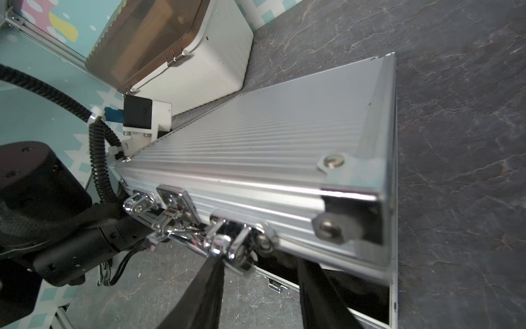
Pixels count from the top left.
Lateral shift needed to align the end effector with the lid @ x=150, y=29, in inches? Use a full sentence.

The horizontal offset in the image from the tool tip to the lid @ x=150, y=29 is 7.3 inches to the left.

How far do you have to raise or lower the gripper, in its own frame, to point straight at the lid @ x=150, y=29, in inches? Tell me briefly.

Move the gripper 5.2 inches up.

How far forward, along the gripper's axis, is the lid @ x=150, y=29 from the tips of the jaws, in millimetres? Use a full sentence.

Along the gripper's pointing direction, the lid @ x=150, y=29 lies ahead of the fingertips by 306 millimetres.

